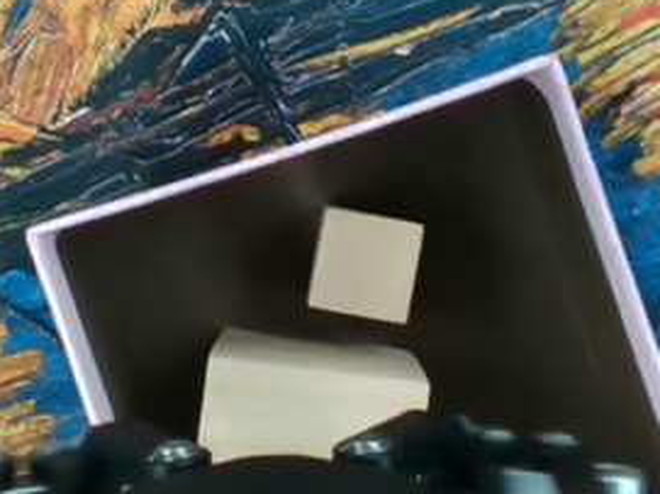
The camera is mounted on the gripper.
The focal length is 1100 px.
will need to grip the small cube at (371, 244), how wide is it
2.9 cm
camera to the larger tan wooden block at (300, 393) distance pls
Depth: 30.0 cm.
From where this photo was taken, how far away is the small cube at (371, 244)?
32.8 cm or so.
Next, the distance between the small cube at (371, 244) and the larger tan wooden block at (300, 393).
roughly 5.2 cm
